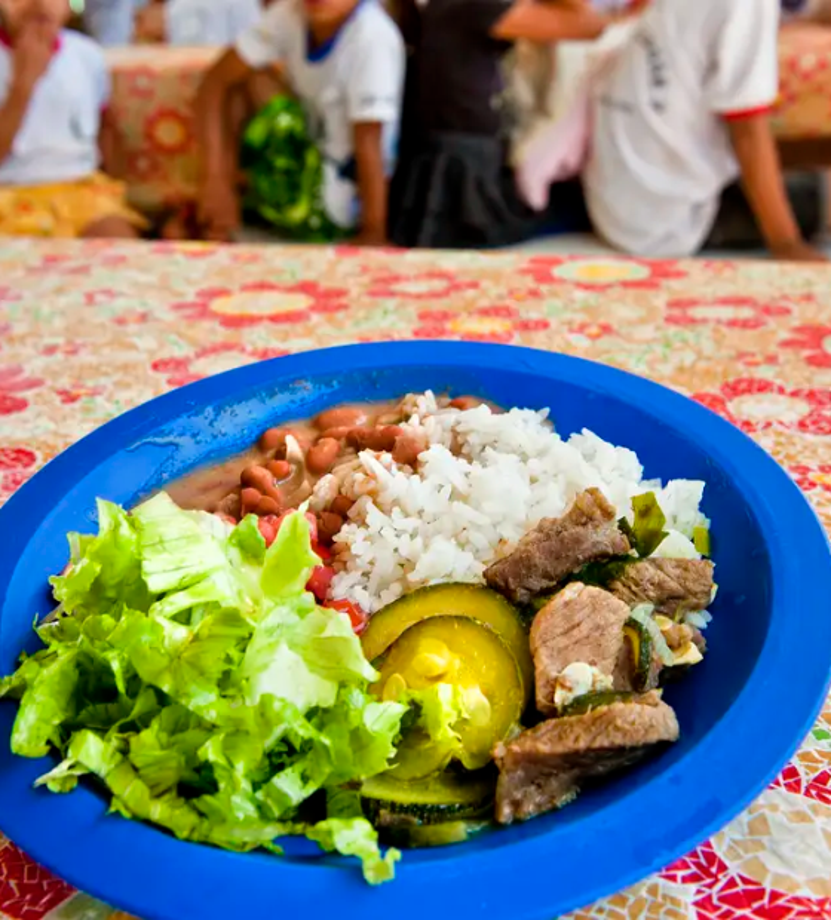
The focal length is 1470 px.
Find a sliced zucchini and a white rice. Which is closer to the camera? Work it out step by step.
Sliced zucchini: at (453, 607), depth: about 42.1 cm
White rice: at (481, 497), depth: about 49.4 cm
Compare the depths: 42.1 < 49.4
Closer to the camera: sliced zucchini
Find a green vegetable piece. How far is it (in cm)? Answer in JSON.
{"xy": [646, 524], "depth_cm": 46.1}
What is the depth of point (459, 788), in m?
0.39
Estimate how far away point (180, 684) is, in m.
0.38
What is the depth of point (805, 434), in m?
0.57
